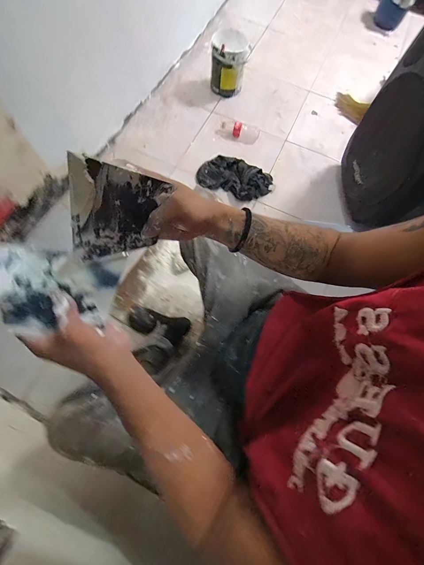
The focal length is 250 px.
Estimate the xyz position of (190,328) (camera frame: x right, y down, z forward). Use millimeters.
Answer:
(-72, 157, 870)

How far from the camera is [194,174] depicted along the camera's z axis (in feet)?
3.83

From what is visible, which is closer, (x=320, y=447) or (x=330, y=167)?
(x=320, y=447)

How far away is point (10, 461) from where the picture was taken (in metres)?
0.55

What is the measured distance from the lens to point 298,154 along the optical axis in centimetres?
122.4

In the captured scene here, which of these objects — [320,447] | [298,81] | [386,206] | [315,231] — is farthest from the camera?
[298,81]

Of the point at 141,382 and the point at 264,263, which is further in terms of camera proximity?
the point at 264,263

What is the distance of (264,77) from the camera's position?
144.6 cm

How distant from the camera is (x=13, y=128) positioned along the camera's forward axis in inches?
30.14

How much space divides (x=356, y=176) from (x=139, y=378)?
1144 millimetres

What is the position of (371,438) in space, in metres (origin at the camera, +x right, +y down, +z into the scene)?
(0.121, 0.118, 0.193)

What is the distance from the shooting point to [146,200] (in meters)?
0.27

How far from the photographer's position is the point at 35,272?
11.23 inches

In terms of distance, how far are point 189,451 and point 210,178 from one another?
1031 millimetres

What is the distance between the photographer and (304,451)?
24.1 cm

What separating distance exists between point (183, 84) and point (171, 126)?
0.34 m

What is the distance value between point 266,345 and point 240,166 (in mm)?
913

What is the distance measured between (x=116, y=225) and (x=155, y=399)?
203mm

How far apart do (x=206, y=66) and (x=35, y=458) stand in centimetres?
189.8

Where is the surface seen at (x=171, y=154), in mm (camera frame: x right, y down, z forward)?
(-189, -598, 1188)

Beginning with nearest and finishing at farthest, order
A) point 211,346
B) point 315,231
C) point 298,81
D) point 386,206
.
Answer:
1. point 315,231
2. point 211,346
3. point 386,206
4. point 298,81

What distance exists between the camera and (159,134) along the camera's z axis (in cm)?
122.0

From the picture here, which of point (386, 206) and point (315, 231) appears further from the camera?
point (386, 206)
